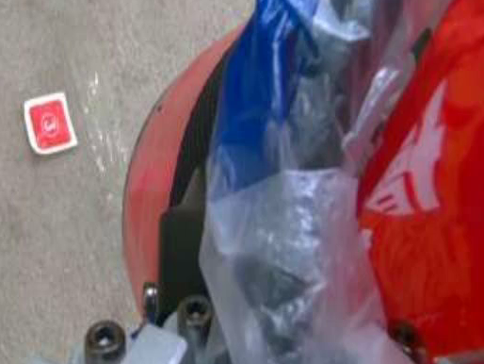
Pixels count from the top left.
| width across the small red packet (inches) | 2.0 |
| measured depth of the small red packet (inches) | 19.8 |
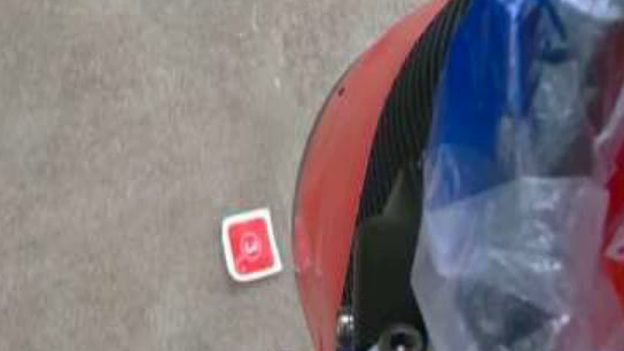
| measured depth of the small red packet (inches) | 20.6 |
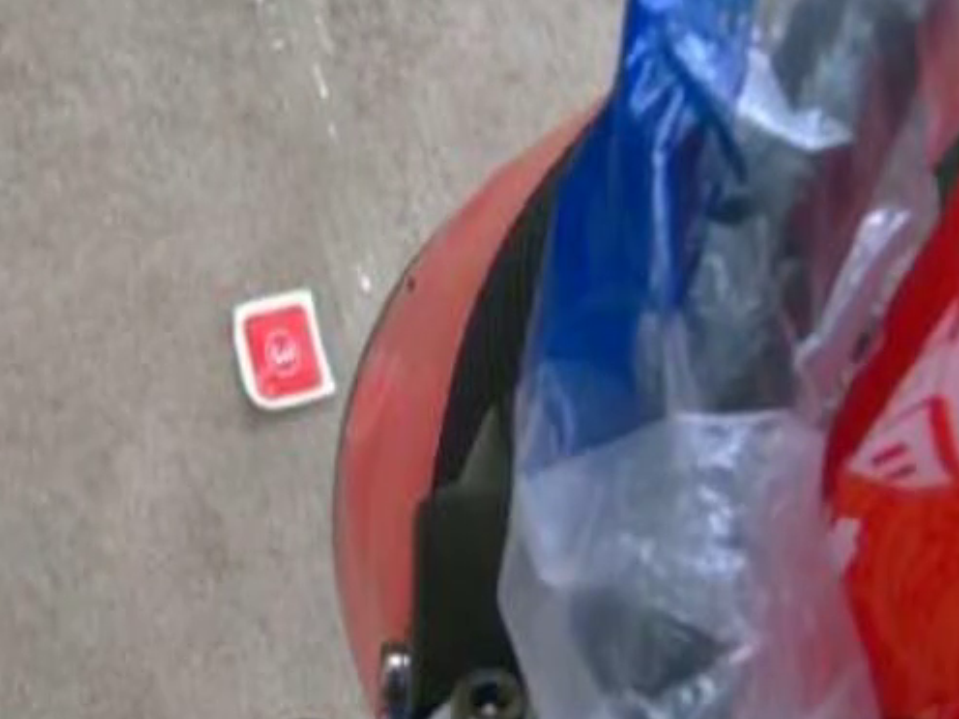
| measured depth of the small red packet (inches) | 20.7 |
